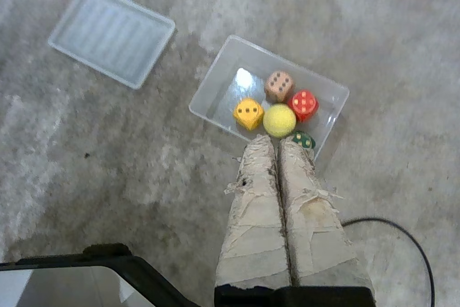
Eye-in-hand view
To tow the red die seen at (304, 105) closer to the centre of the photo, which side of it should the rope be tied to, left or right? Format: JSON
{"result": "left"}
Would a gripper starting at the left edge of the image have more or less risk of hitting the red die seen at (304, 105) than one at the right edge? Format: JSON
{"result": "less"}
